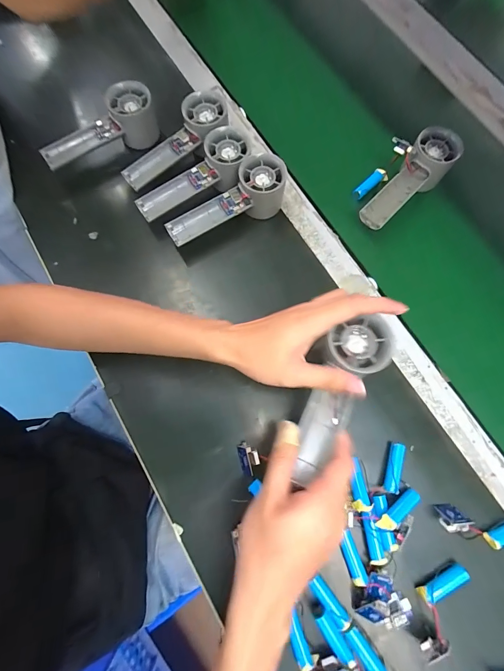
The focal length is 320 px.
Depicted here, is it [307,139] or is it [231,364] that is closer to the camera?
[231,364]

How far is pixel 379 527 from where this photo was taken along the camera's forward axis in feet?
1.033

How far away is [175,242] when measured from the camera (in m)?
0.388

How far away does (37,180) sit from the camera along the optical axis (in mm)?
429

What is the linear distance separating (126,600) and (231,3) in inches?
38.40

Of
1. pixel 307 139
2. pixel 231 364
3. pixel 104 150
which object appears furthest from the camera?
pixel 307 139

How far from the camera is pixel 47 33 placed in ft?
1.564

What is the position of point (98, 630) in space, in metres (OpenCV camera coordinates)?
(-0.181, 0.347, 0.374)

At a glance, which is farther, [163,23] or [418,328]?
[418,328]

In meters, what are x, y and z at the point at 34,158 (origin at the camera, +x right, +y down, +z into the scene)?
(-0.303, -0.246, 0.442)

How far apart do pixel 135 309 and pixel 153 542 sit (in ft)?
1.182

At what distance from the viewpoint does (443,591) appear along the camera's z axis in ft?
1.006

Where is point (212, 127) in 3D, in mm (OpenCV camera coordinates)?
(-50, -259, 395)

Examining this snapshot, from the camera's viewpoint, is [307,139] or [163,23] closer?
[163,23]

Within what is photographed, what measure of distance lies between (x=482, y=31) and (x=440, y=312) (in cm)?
80.0

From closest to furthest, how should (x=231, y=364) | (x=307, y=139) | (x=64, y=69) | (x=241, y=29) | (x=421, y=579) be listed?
(x=231, y=364)
(x=421, y=579)
(x=64, y=69)
(x=241, y=29)
(x=307, y=139)

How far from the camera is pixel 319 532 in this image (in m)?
0.224

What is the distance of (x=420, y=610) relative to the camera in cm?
31.2

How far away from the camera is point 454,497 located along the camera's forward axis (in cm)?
33.9

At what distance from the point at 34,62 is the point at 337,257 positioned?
0.588 metres

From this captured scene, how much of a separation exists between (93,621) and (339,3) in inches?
40.69

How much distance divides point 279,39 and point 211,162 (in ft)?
1.725

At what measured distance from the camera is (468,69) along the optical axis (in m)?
0.495
